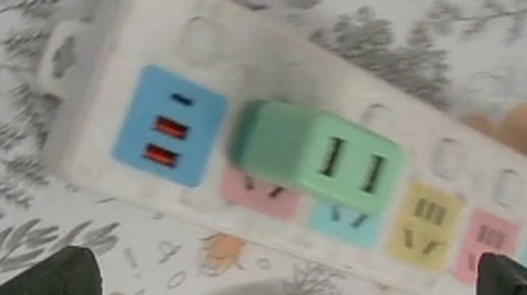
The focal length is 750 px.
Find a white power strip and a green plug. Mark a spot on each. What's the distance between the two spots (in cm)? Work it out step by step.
White power strip: at (182, 55), depth ~ 25.0 cm
Green plug: at (296, 146), depth ~ 23.1 cm
Gap across the image ~ 4.9 cm
Depth gap = 25.0 - 23.1 = 1.9 cm
Straight-line distance = sqrt(gap across the image**2 + depth gap**2) = sqrt(4.9**2 + 1.9**2) = 5.3 cm
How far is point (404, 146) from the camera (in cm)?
30.7
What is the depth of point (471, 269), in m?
0.339
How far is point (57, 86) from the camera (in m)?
0.255
